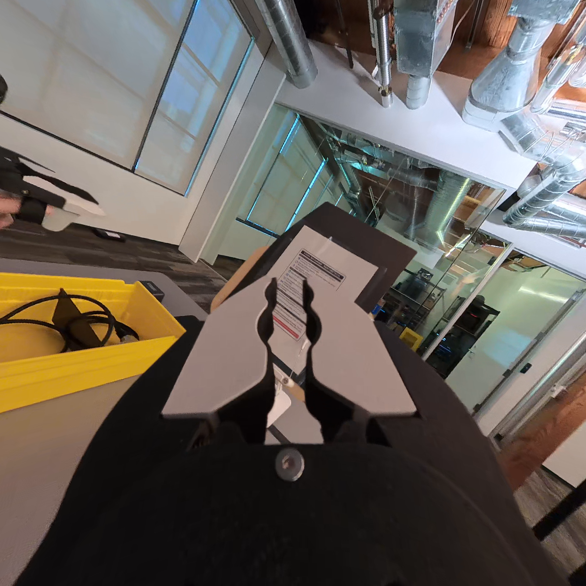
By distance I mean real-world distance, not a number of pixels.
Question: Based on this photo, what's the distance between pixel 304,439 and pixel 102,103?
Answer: 319.7 cm

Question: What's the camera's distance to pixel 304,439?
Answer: 57.7 cm

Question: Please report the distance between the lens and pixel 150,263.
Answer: 273.3 cm

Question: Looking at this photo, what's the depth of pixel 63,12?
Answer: 181.7 cm

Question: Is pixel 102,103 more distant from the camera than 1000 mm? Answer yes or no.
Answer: yes

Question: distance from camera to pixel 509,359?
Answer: 341.5 cm

